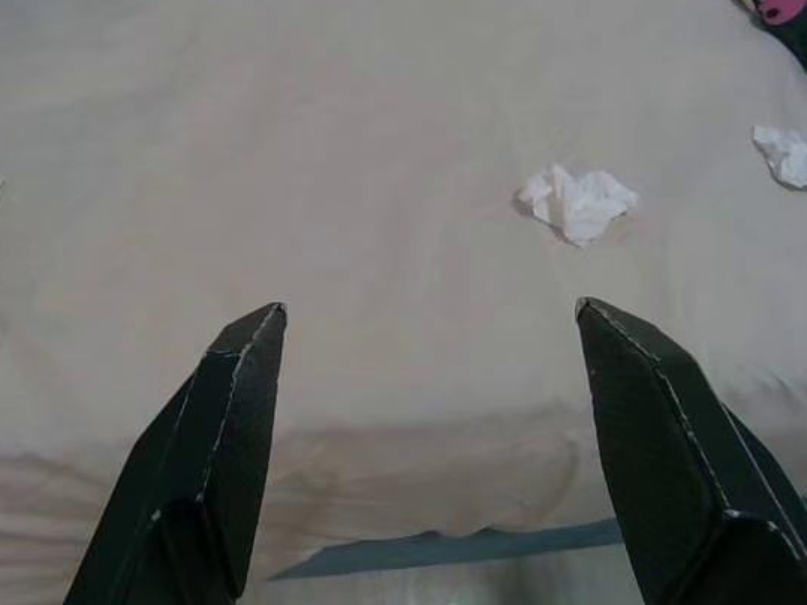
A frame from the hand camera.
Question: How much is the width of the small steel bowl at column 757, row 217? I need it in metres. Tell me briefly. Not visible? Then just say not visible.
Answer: not visible

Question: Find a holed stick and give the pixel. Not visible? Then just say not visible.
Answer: not visible

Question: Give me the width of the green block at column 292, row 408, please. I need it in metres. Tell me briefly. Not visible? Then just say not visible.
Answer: not visible

